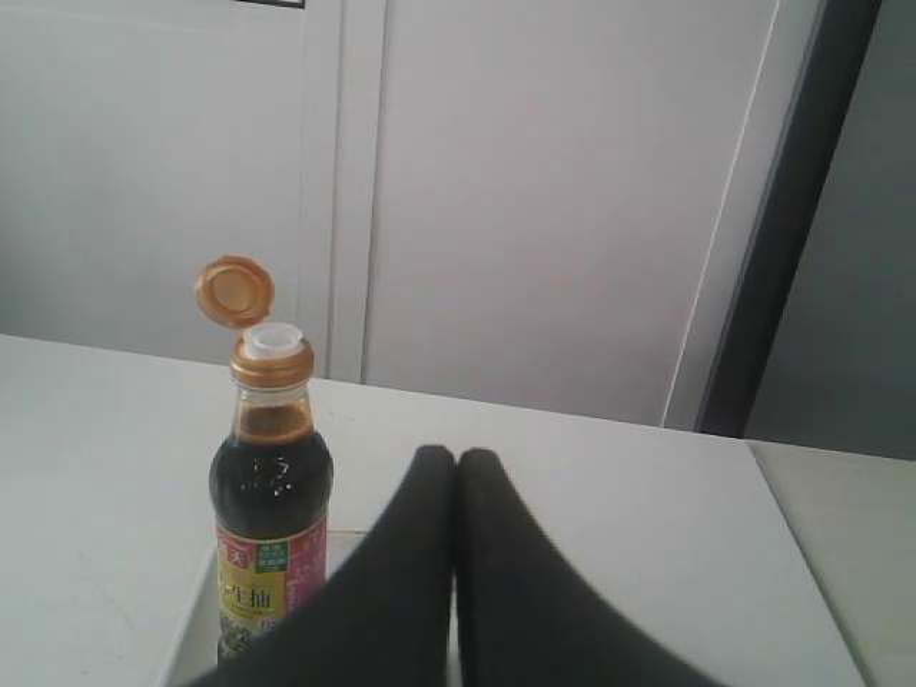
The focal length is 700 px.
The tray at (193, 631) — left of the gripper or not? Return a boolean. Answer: true
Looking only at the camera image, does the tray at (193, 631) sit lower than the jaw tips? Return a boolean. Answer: true
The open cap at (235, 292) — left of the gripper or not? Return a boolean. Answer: true
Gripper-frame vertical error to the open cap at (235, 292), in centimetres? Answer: down: 4.8 cm
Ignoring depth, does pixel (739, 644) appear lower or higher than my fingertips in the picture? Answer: lower
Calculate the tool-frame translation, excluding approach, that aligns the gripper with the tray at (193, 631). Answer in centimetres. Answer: left: 17.0 cm, down: 28.9 cm
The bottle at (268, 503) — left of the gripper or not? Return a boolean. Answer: true
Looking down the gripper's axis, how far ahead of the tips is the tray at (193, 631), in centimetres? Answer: 26.7 cm
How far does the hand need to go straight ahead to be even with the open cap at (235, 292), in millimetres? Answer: 251 mm
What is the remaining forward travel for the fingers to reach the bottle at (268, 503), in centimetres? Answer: 20.8 cm
